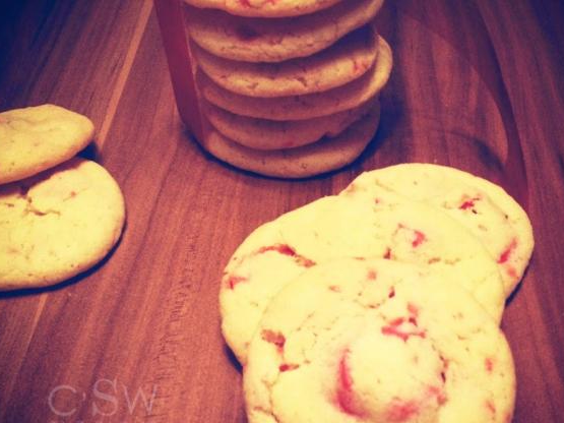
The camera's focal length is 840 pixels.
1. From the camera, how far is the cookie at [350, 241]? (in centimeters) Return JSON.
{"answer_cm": 25.9}
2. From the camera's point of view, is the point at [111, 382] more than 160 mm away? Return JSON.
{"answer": true}
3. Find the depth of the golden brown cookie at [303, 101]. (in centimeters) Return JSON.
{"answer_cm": 28.8}
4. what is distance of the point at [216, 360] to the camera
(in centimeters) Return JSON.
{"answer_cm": 27.0}
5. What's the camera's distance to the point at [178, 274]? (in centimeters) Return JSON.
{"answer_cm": 28.9}
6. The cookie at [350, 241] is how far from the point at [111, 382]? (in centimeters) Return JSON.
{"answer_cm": 8.8}
